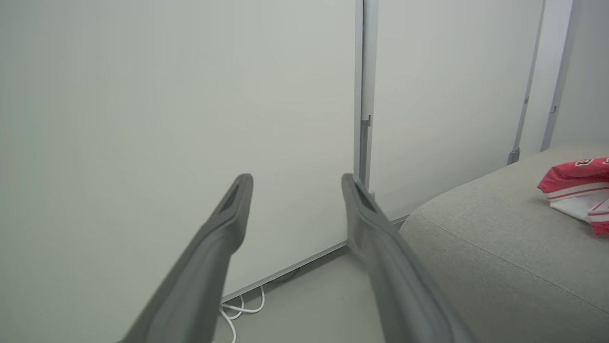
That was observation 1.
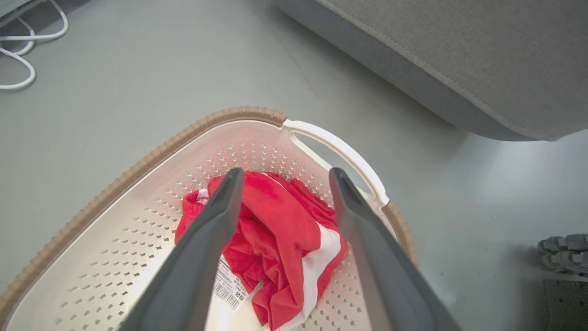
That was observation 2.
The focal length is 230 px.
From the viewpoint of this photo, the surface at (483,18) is 8.6 in away.
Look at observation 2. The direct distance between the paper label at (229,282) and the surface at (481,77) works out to 15.7 in.
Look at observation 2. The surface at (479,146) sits 16.0 in from the camera.
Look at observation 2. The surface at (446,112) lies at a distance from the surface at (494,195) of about 7.0 in.
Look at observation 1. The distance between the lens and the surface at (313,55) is 22.8 in.
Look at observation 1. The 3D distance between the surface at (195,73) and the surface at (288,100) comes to 8.4 in.
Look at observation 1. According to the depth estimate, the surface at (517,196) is 18.3 in from the camera.
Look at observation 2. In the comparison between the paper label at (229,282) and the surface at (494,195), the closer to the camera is the paper label at (229,282).
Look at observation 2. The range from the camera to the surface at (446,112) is 13.4 in.
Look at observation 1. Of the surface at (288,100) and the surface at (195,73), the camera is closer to the surface at (195,73).
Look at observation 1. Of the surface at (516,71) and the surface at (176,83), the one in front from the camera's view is the surface at (176,83).
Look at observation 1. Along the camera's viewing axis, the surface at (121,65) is 15.9 in out.
